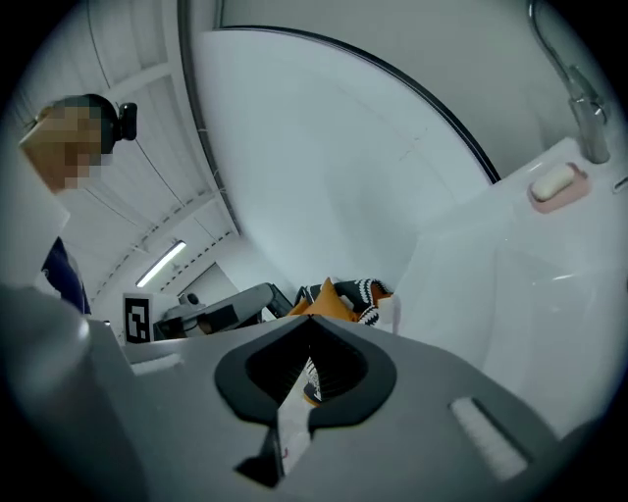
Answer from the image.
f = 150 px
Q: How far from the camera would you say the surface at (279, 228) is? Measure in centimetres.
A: 147
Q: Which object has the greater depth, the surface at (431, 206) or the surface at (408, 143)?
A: surface at (431, 206)
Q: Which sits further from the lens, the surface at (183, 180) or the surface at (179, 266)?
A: surface at (179, 266)
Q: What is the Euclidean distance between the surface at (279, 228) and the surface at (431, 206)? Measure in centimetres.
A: 130
